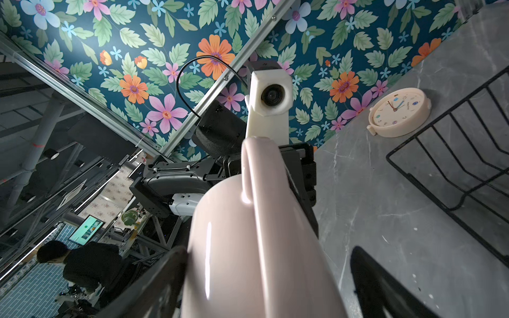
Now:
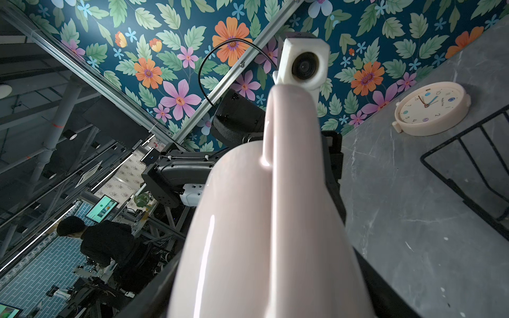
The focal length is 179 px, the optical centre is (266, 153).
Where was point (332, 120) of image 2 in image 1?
[315, 126]
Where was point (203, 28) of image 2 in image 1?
[187, 45]
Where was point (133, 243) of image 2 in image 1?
[121, 264]
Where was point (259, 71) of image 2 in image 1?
[243, 84]
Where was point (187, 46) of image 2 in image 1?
[172, 62]
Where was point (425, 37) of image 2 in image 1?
[392, 49]
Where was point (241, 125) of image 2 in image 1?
[224, 136]
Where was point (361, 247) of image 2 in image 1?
[344, 244]
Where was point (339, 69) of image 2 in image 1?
[318, 79]
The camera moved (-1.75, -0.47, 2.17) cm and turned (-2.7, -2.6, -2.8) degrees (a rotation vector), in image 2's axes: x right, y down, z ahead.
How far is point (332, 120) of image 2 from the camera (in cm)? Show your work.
Same point in image 1: (315, 126)
Lens distortion: small
Corrected for the turn = (315, 126) rotated by (2.7, 2.6, 2.8) degrees = (326, 120)
Parallax in x = 326 - 332 = -6 px, too small to triangulate
Depth by eye: about 65.8 cm
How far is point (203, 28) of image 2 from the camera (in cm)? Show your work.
Same point in image 1: (187, 45)
Lens distortion: small, but non-square pixels can throw off triangulation
Depth by eye: about 52.3 cm
